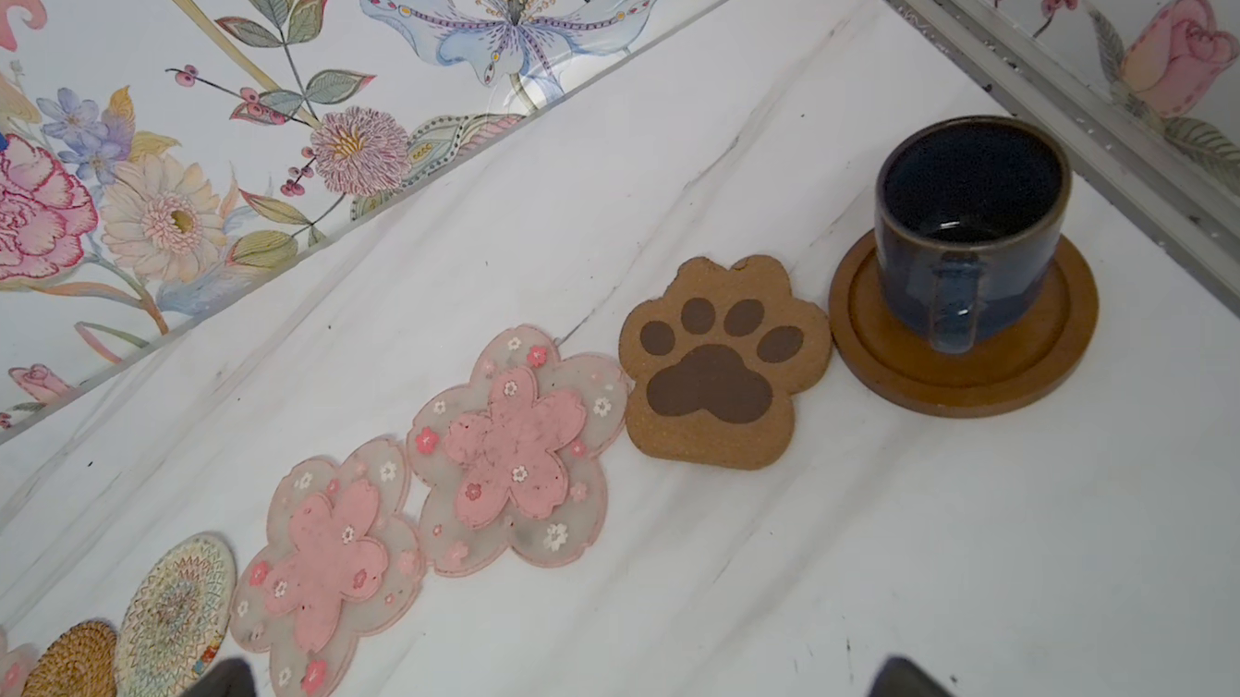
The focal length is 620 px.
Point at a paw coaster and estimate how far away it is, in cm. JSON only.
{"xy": [723, 348], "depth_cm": 34.4}
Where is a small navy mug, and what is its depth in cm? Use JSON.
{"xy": [977, 182], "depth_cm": 26.7}
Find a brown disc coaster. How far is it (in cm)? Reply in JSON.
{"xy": [71, 687], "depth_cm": 44.5}
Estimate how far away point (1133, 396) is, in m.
0.259
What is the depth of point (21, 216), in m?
0.549
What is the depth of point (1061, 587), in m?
0.241
